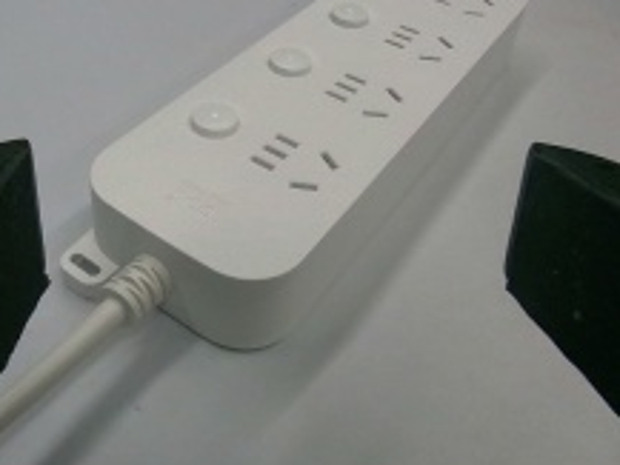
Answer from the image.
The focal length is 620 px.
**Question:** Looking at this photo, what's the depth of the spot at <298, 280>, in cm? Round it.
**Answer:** Looks like 16 cm.

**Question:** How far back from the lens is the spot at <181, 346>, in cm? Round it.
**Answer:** Estimated at 17 cm.

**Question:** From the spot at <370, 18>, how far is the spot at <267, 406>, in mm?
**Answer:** Straight line: 154 mm.

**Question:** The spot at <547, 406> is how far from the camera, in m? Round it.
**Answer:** Approximately 0.17 m.

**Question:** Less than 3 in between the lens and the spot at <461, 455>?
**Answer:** No

